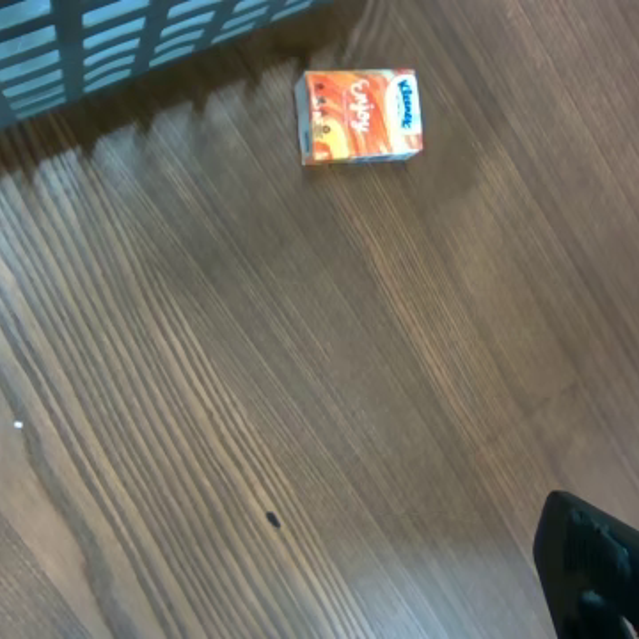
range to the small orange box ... 14 inches.
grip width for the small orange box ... 2 inches.
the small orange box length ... 3 inches.
